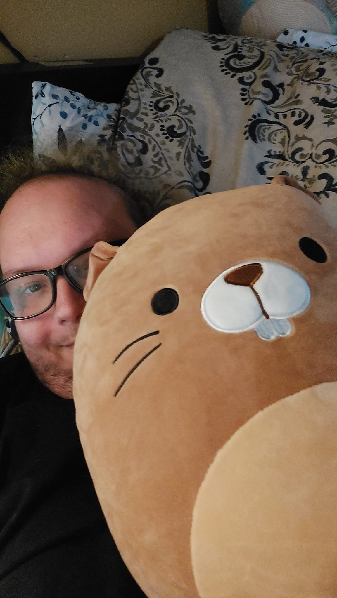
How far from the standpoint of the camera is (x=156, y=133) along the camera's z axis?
100cm

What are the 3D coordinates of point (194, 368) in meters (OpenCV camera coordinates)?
(0.02, 0.06, 0.31)

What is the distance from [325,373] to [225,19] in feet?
4.92

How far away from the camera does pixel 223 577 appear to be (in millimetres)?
275

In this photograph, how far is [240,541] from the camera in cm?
26

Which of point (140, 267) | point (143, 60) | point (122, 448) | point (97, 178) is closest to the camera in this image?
point (122, 448)

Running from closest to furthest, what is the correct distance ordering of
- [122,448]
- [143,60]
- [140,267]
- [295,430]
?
[295,430]
[122,448]
[140,267]
[143,60]

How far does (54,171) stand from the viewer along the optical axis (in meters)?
1.02

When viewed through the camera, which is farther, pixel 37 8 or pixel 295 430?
pixel 37 8

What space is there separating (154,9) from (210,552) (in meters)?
1.60

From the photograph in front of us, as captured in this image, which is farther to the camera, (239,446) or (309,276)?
(309,276)

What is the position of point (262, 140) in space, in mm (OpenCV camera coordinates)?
(248, -421, 1014)

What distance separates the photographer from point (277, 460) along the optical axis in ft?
0.87

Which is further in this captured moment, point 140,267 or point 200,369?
point 140,267

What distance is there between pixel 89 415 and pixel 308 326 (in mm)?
210

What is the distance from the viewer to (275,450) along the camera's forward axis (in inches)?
10.5

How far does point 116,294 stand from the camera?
1.24 feet

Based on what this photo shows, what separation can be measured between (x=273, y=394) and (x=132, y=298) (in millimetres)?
154

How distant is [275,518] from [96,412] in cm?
17

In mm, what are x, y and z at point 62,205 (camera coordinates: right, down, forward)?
(-230, -203, 832)

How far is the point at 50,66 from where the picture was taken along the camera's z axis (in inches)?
47.6

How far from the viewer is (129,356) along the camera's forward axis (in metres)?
0.34

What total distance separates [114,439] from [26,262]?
61 centimetres
